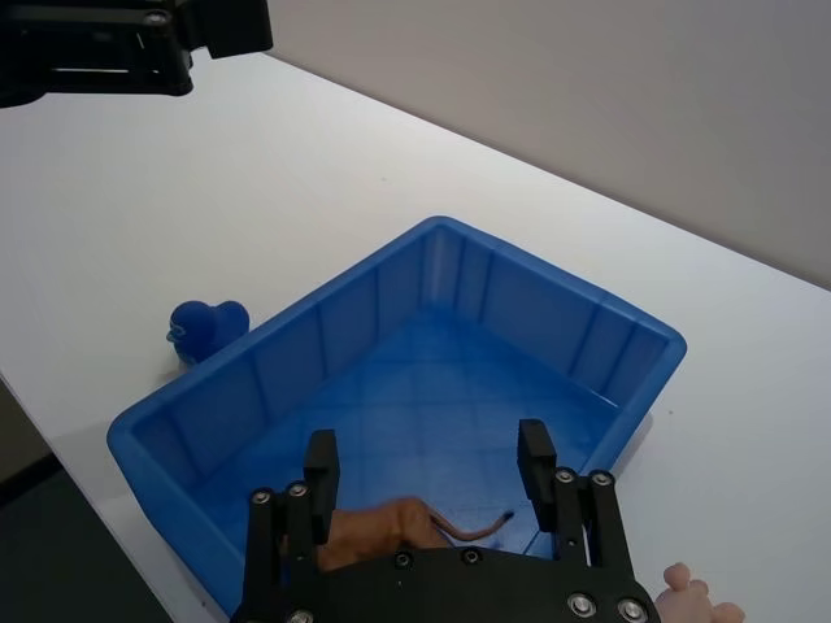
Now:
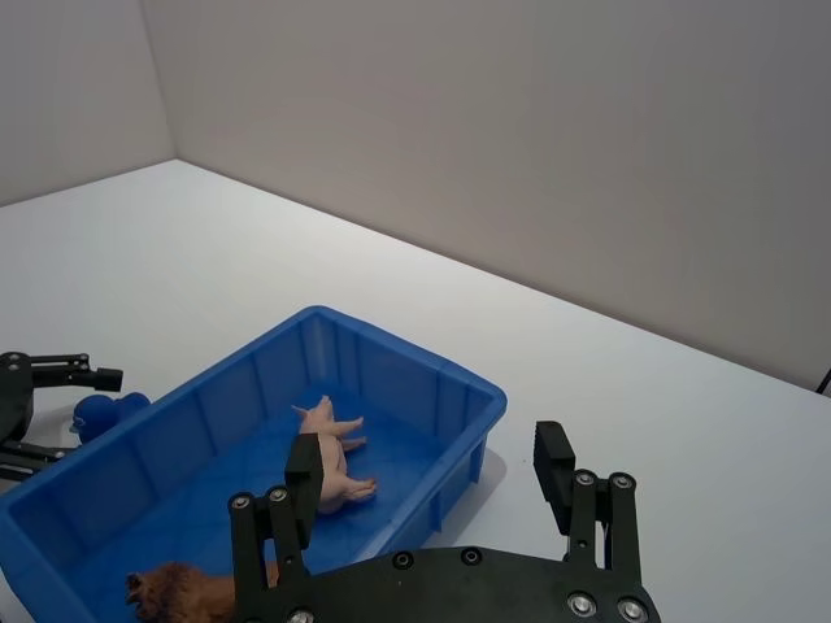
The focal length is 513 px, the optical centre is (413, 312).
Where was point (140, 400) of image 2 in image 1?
[236, 309]
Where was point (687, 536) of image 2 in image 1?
out of view
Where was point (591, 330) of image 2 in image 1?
[725, 270]
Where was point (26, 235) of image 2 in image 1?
[83, 118]
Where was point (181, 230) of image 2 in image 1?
[251, 124]
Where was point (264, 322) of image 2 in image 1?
[357, 233]
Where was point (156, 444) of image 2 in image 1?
[275, 363]
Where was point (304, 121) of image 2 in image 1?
[395, 3]
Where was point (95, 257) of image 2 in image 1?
[161, 148]
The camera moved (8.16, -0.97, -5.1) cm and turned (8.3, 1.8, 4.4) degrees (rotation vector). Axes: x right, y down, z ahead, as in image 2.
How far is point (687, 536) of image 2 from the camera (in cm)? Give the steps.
Same point in image 1: out of view, so can't triangulate
Estimated depth ≈ 32.7 cm
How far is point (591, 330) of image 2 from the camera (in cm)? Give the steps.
Same point in image 1: (725, 270)
Lens distortion: small
Corrected for the turn = (725, 270) rotated by (-8.3, -1.8, -4.4) degrees = (701, 322)
Disparity in x = 701 - 591 = 110 px
Pixels from centre = 701 - 413 = 288 px
Depth = (focal length · move right - pixels from centre · move ahead) / disparity = (513 · 8.16 - 288 · (-5.1)) / 110 = (4186.08 - (-1468.8)) / 110 = 5654.88 / 110 = 51.4 cm
